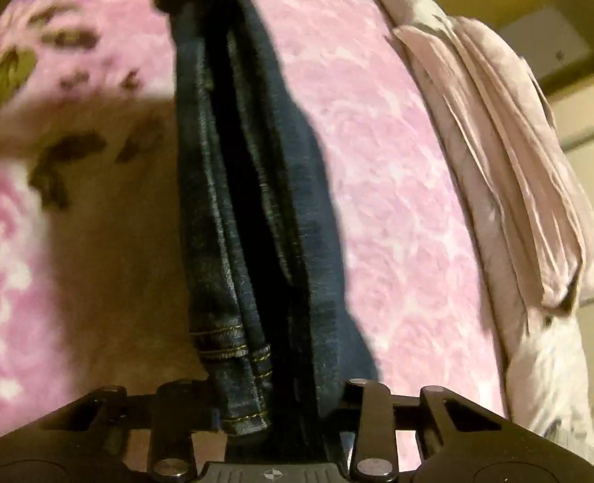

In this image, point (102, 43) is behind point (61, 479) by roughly 20.6 cm.
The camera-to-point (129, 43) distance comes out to 26.1 cm.
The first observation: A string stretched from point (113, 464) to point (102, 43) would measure 33.5 cm.
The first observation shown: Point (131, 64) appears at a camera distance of 25.4 cm.
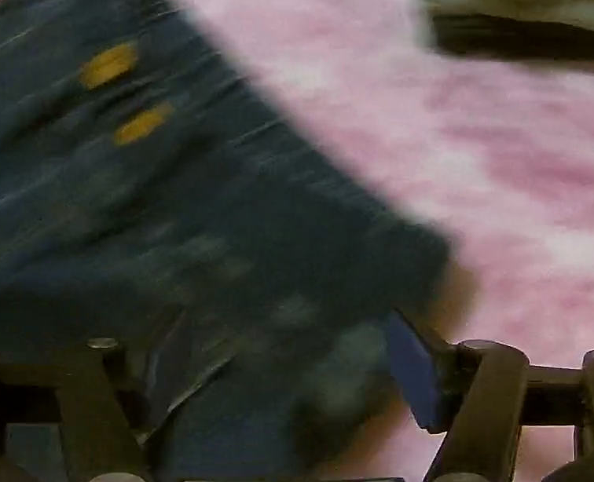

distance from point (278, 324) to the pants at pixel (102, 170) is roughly 12.1 cm
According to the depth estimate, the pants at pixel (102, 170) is 27.6 cm from the camera.
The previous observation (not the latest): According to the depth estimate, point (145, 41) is 27.1 cm from the camera.
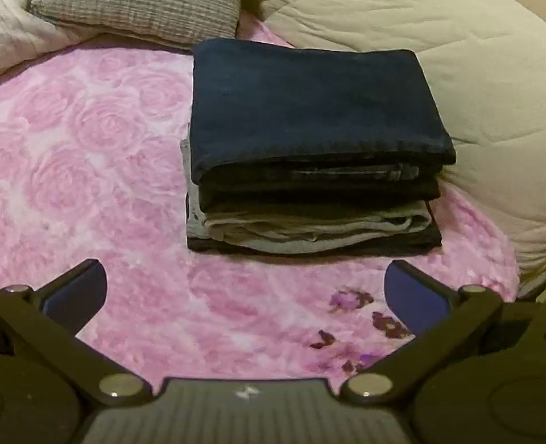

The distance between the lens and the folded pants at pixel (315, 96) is 49.8 cm.
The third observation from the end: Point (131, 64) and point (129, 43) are 3.3 cm apart.
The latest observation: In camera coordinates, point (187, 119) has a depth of 64.1 cm.
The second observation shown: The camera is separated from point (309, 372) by 21.4 cm.
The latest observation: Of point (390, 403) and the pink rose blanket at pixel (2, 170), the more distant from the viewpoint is the pink rose blanket at pixel (2, 170).
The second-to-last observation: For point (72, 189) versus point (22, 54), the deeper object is point (22, 54).
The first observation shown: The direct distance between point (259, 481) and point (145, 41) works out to 35.2 cm.
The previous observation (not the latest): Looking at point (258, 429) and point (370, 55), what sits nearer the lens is point (258, 429).
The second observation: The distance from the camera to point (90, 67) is 31.4 cm.
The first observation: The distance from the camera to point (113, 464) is 4.8 cm.
